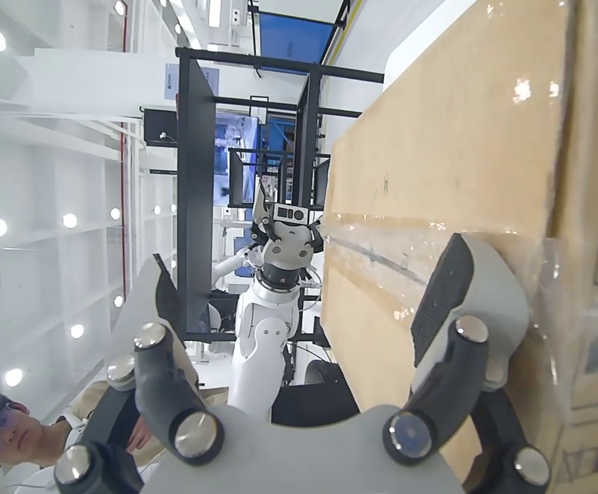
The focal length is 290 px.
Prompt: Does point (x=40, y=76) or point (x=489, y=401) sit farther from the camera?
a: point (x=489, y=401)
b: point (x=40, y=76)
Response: b

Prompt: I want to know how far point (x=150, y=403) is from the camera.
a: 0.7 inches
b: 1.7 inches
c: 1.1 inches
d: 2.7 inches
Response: d

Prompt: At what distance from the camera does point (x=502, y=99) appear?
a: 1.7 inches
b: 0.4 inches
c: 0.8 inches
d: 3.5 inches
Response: d

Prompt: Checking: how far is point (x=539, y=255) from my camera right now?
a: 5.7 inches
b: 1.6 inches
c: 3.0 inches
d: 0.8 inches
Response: c

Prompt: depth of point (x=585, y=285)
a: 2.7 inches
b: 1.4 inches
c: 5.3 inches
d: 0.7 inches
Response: a

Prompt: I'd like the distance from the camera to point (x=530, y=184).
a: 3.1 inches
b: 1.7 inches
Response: a

